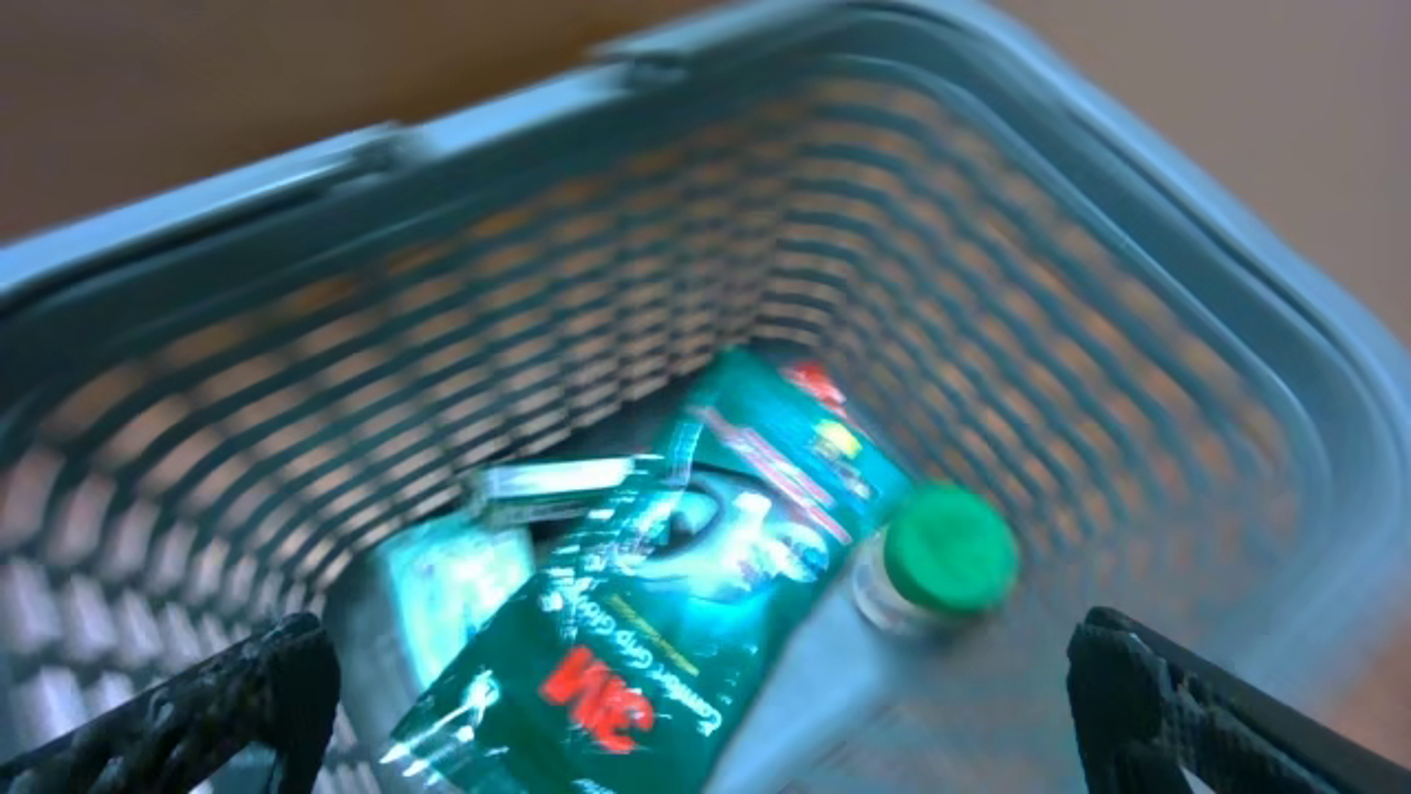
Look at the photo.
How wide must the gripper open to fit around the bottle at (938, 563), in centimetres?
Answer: about 6.5 centimetres
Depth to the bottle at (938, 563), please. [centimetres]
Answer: about 37.9 centimetres
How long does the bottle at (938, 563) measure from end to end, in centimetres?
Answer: about 9.3 centimetres
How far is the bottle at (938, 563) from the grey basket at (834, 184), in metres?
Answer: about 0.208 metres
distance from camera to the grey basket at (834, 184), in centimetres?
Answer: about 37.5 centimetres
